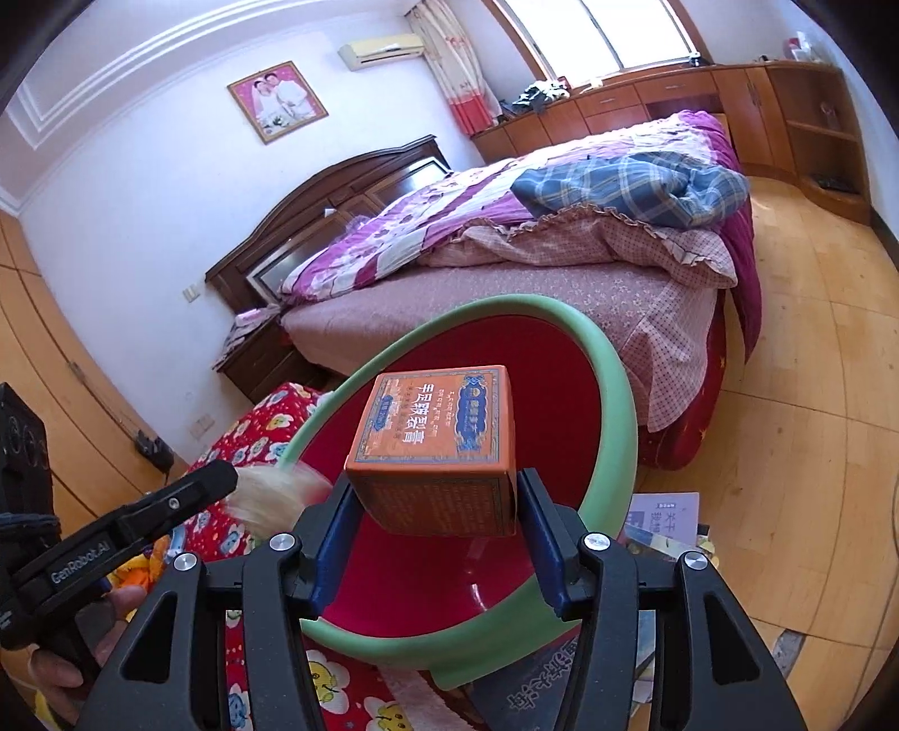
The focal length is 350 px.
Q: Camera-to-orange printed box at x=439, y=445 range in centimeters?
A: 9.9
Q: Set the gripper width for the orange printed box at x=439, y=445: how wide is it in centimeters?
A: 4.9
